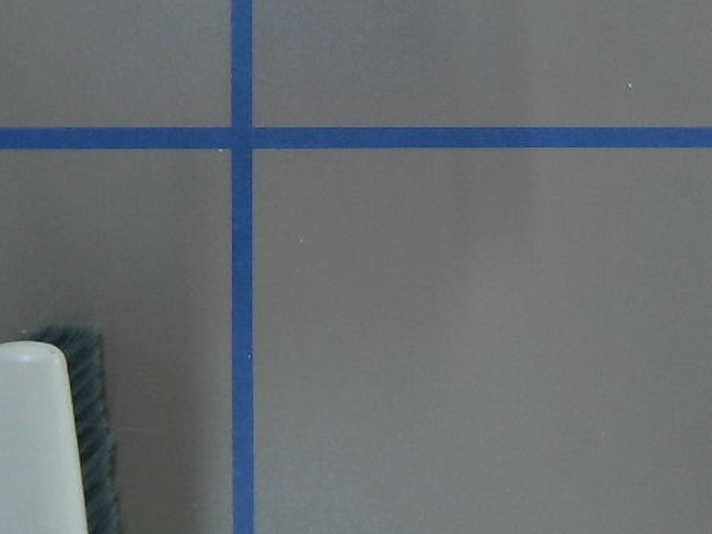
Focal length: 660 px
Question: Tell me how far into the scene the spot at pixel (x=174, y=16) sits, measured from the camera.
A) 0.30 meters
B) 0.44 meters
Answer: A) 0.30 meters

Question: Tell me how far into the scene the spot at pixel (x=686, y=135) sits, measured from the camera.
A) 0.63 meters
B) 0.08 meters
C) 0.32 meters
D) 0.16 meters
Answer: C) 0.32 meters

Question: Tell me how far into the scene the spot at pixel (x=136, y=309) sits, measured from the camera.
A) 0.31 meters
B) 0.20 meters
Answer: A) 0.31 meters

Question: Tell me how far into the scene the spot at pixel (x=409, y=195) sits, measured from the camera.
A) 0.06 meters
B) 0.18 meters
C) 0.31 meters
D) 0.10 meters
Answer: C) 0.31 meters

